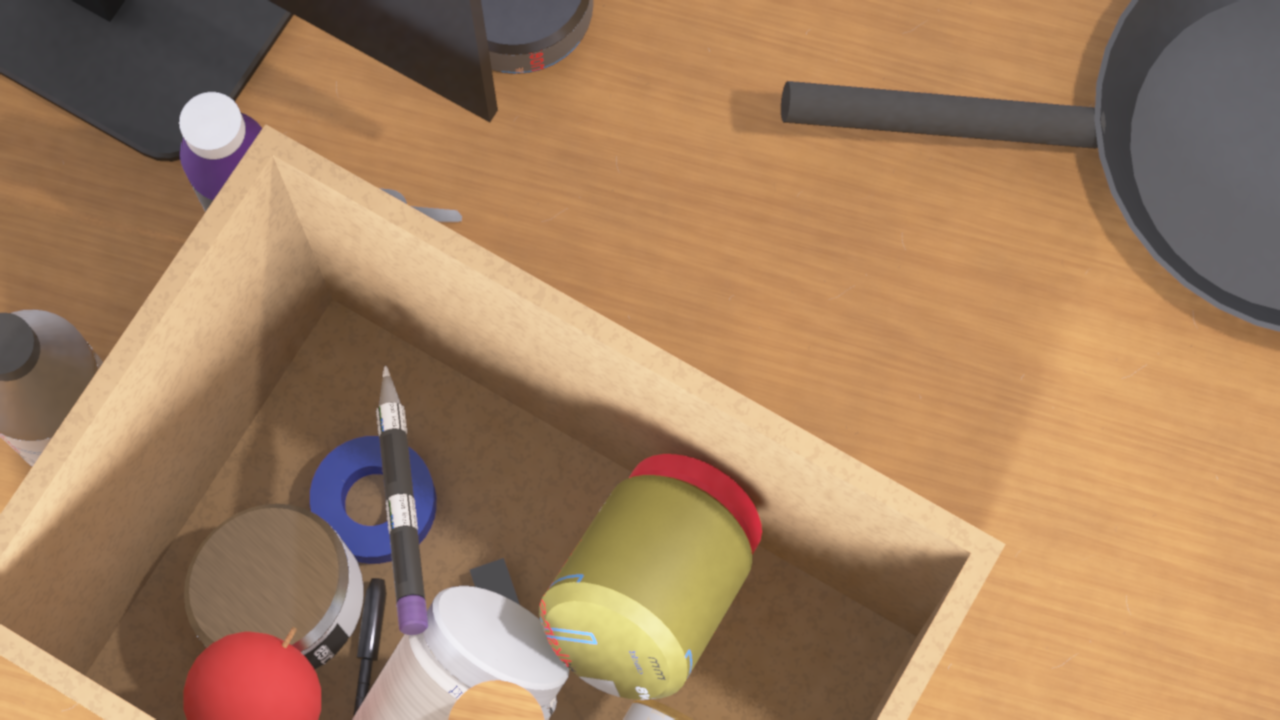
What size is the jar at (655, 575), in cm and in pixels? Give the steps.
Real size ≈ 11.6 cm
Opposite edges: (586, 681), (723, 473)
Apparent size = √((723 − 586)² + (681 − 473)²) = 249 px
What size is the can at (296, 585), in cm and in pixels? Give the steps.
Real size ≈ 8.8 cm
Opposite edges: (190, 564), (362, 599)
Apparent size = √((362 − 190)² + (599 − 564)²) = 176 px
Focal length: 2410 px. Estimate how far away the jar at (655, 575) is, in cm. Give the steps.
Depth = focal length × real size / apparent size = 2410 × 11.6 / 249 = 112.3 cm
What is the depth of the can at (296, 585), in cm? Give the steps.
Depth = focal length × real size / apparent size = 2410 × 8.8 / 176 = 120.5 cm
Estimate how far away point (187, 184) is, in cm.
131.8
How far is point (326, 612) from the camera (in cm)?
118.2
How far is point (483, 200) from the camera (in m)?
1.31
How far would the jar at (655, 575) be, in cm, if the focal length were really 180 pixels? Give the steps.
Depth = focal length × real size / apparent size = 180 × 11.6 / 249 = 8.4 cm
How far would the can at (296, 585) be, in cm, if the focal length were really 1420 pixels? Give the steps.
Depth = focal length × real size / apparent size = 1420 × 8.8 / 176 = 71.0 cm
